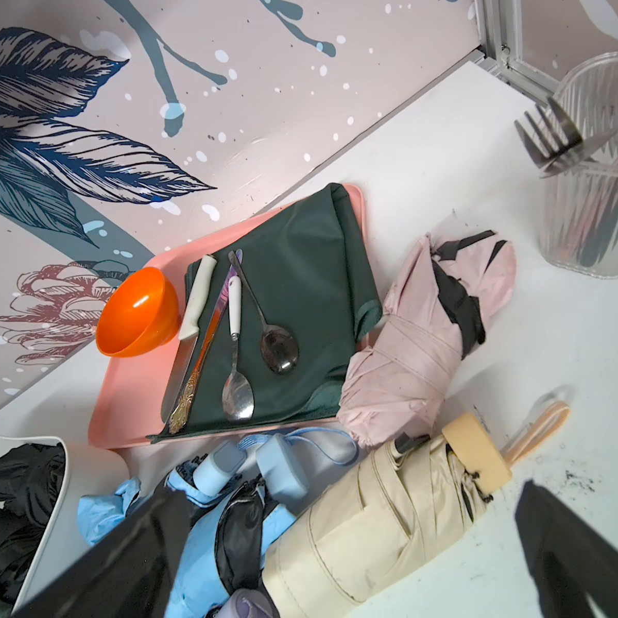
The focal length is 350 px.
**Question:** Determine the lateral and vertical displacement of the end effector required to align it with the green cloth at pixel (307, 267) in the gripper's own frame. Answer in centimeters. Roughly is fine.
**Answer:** 5 centimeters to the left / 5 centimeters down

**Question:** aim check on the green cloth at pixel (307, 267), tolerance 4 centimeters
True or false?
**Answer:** False

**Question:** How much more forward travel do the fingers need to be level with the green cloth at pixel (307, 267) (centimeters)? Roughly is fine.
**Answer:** 30 centimeters

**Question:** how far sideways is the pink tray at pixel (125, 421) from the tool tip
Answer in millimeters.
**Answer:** 278 millimeters to the left

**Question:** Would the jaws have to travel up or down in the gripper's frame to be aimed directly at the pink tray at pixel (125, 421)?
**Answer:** Down

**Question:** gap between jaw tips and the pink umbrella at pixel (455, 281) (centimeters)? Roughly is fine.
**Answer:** 19 centimeters

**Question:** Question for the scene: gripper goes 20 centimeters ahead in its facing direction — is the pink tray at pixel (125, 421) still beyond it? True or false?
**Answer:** True

